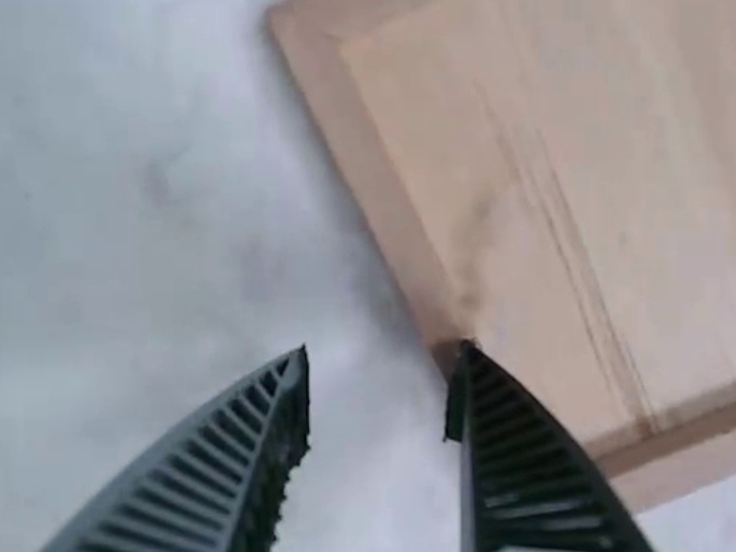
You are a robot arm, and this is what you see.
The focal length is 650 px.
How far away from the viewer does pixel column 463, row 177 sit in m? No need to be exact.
0.11 meters.

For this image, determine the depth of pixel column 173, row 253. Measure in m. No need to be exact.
0.11 meters.

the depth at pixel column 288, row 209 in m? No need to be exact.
0.11 meters.

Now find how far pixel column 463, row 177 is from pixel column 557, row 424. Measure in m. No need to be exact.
0.04 meters.

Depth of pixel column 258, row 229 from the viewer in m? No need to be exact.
0.11 meters.

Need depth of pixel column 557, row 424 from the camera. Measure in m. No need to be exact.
0.11 meters.

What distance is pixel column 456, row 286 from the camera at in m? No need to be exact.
0.12 meters.

